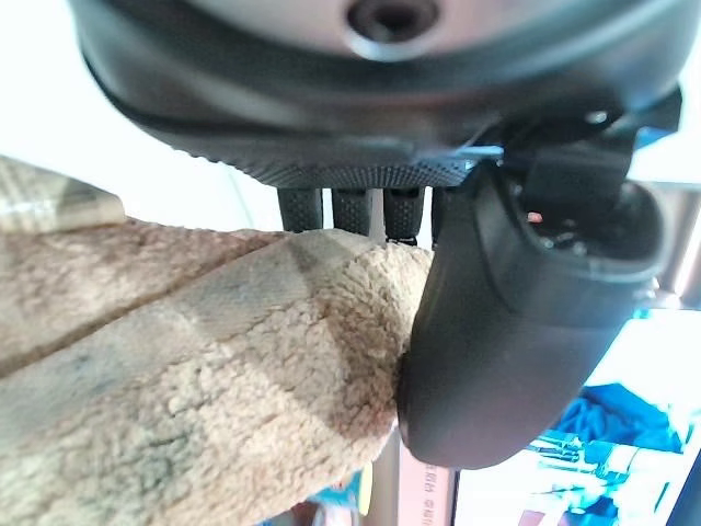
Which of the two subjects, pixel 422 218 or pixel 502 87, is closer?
pixel 502 87

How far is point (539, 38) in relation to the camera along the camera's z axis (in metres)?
0.04

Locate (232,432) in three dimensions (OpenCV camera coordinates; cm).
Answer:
(-3.0, 3.5, 7.4)

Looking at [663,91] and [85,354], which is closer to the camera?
[663,91]

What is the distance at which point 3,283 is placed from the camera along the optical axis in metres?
0.07

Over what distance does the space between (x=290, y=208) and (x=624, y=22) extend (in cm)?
10.3

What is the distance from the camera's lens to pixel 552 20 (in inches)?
1.57

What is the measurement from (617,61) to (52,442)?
0.12 m

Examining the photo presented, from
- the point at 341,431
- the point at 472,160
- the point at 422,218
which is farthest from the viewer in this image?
the point at 422,218

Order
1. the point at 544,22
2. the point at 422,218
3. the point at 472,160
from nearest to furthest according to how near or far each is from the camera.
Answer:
the point at 544,22 < the point at 472,160 < the point at 422,218

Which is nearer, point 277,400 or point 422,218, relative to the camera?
point 277,400

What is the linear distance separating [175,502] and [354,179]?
0.257 ft

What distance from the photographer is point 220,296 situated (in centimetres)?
8.8

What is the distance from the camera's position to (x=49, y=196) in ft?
0.25

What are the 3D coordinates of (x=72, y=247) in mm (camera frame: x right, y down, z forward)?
(-71, -7, 80)

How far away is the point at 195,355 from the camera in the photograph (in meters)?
0.08

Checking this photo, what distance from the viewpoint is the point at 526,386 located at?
0.07 meters

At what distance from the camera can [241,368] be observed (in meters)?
0.08

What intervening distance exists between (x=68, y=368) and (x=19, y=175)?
45 millimetres

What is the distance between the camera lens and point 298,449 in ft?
0.27

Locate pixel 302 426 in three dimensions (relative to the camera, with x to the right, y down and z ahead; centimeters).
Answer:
(-1.6, 3.7, 8.2)

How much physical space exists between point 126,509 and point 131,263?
0.06 meters

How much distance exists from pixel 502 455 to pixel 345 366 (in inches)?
1.83
